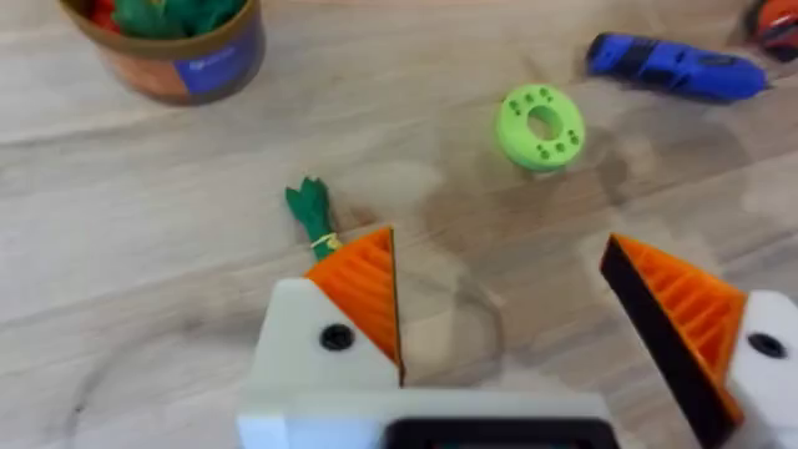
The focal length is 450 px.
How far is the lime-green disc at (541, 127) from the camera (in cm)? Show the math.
Actual size ≈ 9.1 cm
Endpoints: (496, 127), (584, 127)
Size in the image = 584 − 496 = 88 px
Depth = focal length × actual size / size in the image = 450 × 9.1 / 88 = 46.5 cm
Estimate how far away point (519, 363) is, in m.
0.398
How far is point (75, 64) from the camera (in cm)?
38.2
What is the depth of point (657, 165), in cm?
48.5
